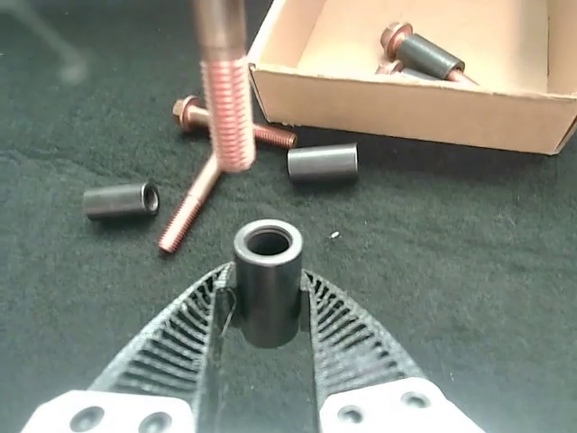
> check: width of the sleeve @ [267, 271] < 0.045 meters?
yep
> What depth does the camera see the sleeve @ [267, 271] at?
The depth is 108 millimeters.
